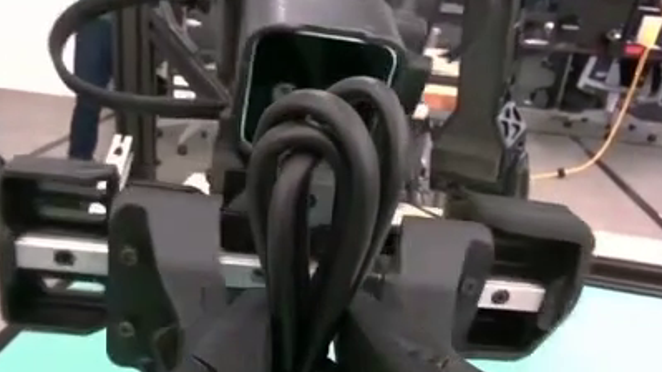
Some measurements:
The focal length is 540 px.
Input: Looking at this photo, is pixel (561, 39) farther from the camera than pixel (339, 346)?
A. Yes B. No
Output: A
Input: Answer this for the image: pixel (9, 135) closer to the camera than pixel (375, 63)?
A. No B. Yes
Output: A
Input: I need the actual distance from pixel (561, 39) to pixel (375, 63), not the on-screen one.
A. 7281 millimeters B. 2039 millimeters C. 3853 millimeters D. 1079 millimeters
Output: C
